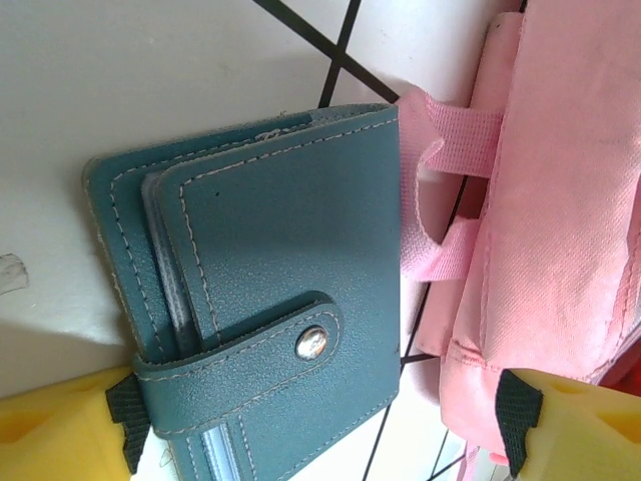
Prompt: From this vantage point, how far off is the teal square at pixel (x=280, y=271)? (in m) No need to be exact.
Response: 0.09 m or so.

Prompt: From this vantage point, how far off is the point at (x=451, y=319)? (in m) No need to be exact.
Response: 0.18 m or so.

Prompt: From this vantage point, how far off is the point at (x=88, y=140)? (in m) No need to be exact.
Response: 0.07 m or so.

Prompt: From this vantage point, how far off is the point at (x=391, y=77)? (in m) No need to be exact.
Response: 0.12 m or so.

Prompt: From this vantage point, how far off is the point at (x=445, y=14)? (in m) No need to be exact.
Response: 0.14 m or so.

Prompt: From this vantage point, how far off is the point at (x=325, y=161)? (in m) No need to be exact.
Response: 0.09 m or so.

Prompt: From this vantage point, how far off is the point at (x=103, y=345)? (in m) No need to be exact.
Response: 0.08 m.

